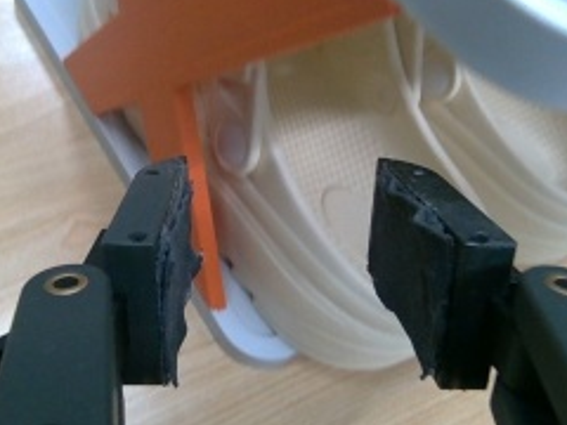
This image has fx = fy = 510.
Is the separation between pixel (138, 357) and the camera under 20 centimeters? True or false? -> True
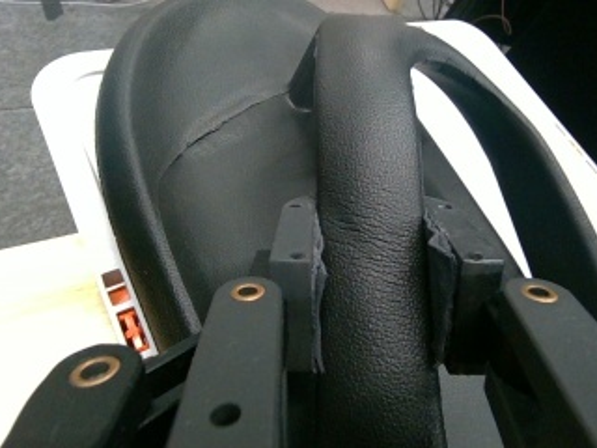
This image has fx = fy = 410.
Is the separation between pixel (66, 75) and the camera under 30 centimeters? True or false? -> True
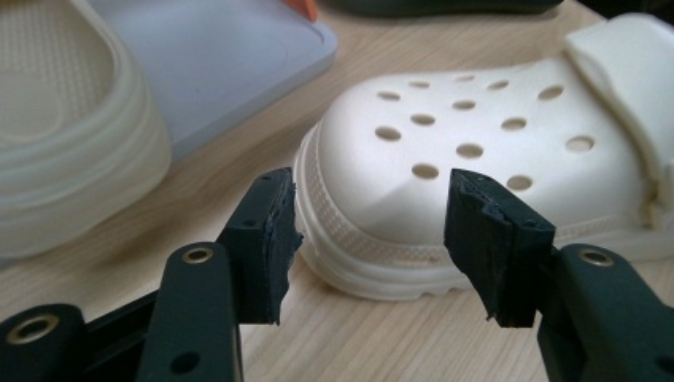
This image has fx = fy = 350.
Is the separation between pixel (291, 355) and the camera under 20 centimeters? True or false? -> True
